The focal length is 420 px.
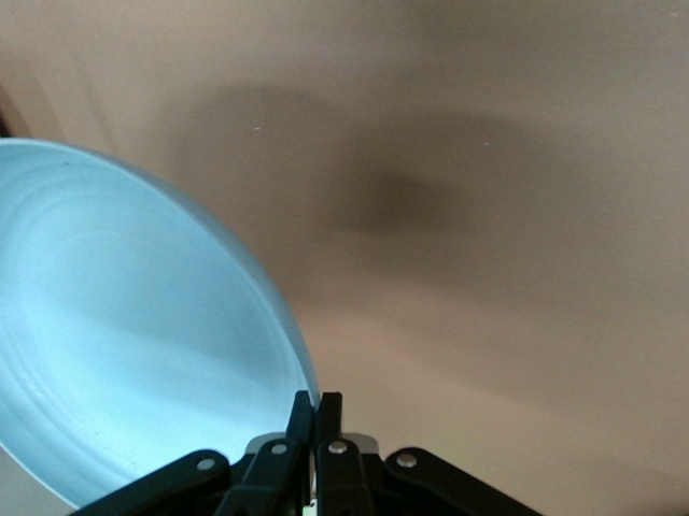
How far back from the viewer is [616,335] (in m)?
0.257

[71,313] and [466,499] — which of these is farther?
[71,313]

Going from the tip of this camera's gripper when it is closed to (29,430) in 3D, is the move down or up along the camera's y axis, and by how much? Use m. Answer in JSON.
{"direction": "down", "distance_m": 0.030}

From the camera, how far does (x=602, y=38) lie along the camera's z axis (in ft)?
0.595

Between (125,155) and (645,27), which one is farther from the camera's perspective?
(125,155)

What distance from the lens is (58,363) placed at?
0.687 feet

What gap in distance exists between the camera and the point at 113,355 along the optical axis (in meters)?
0.199

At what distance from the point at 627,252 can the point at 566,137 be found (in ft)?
0.244

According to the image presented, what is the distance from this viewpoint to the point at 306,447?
0.126 m

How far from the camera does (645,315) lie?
0.242m

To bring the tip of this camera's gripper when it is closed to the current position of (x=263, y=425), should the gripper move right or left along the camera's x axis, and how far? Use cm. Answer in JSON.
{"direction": "left", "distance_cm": 2.7}

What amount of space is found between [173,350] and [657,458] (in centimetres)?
33.7

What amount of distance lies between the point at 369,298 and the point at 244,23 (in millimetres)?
202

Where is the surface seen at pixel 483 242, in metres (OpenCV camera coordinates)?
(0.085, -0.011, 0.258)

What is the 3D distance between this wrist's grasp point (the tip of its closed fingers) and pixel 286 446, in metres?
0.048

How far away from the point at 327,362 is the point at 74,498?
218 mm

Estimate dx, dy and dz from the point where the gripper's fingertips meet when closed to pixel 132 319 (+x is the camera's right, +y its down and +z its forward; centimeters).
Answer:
(-8.6, -3.3, 2.3)

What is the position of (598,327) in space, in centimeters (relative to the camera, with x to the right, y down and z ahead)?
(15.7, 4.2, 25.8)

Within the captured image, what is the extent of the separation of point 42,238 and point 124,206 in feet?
0.158

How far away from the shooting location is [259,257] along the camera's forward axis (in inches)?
13.74

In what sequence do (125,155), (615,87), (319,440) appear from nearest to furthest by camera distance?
(319,440)
(615,87)
(125,155)

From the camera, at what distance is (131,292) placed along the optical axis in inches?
7.08

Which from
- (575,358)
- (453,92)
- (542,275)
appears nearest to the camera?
(453,92)

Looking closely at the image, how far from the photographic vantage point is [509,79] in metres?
0.205

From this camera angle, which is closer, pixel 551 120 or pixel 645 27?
pixel 645 27

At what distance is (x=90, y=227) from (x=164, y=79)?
0.550 feet

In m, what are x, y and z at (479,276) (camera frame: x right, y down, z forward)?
(0.087, 0.011, 0.272)
